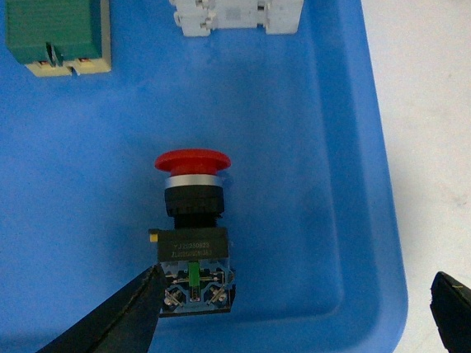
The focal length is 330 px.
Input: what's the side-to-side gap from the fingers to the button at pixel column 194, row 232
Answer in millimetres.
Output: left by 41 mm
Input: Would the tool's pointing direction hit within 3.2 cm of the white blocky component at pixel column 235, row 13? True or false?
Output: false
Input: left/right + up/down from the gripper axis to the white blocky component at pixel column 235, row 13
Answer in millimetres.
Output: left by 26 mm; up by 68 mm
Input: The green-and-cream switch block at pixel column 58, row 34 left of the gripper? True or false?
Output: true
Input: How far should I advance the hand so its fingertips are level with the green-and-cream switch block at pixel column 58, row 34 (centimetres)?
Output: 11.4 cm
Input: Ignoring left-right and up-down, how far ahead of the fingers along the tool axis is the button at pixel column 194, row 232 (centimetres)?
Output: 4.7 cm
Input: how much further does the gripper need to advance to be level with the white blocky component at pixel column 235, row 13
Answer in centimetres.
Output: 15.0 cm
